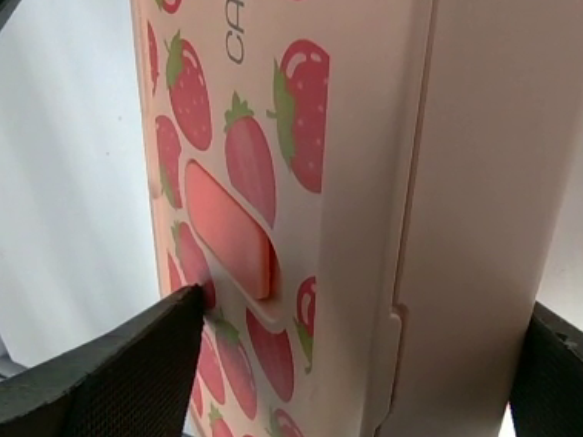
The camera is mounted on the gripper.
Estimate how far from the lens the surface at <242, 239> is. No need to be exact. Say it as you would aloud.
=> eleven centimetres
i need the depth for the surface at <83, 96>
No need to be exact. Say it as you would aloud.
=> thirty-five centimetres
how far apart the surface at <520, 119> and the surface at <268, 3>
No need to be exact. Say it as you would aloud.
=> four centimetres
Camera distance of the surface at <62, 3>? No need to be exact. Say it as you would aloud.
=> thirty-three centimetres
Which sits further from the lens, the surface at <268, 3> or the surface at <276, 403>?
=> the surface at <276, 403>
